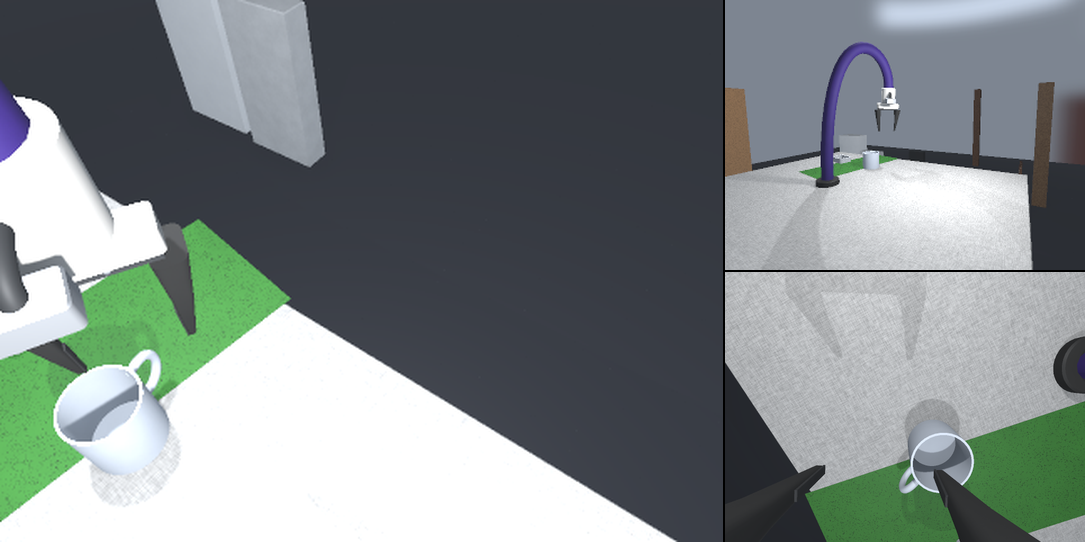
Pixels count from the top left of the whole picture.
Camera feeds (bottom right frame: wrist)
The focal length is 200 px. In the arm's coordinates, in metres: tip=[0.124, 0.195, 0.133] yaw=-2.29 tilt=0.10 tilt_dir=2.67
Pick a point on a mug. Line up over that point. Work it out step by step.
Mug: pixel (936, 456)
Where the gripper would land: (890, 417)
Offset right in the image ≈ 0.081 m
Offset up in the image ≈ -0.063 m
Image right, in the arm's axes = (cos(yaw), sin(yaw)) = (cos(-2.29), sin(-2.29)) = (-0.659, -0.752)
Image up, in the arm's axes = (-sin(yaw), cos(yaw)) = (0.752, -0.659)
Move = offset right * image right + offset up * image up = 0.081 * (-0.659, -0.752) + (-0.063) * (0.752, -0.659) = (-0.101, -0.019) m
Goal = tip + move = (0.124, 0.195) + (-0.101, -0.019) = (0.023, 0.176) m
Distance to move = sqrt((-0.101)^2 + (-0.019)^2) = 0.103 m
Lined up to begin with (within 0.02 m)? 0.103 >= 0.02, so no
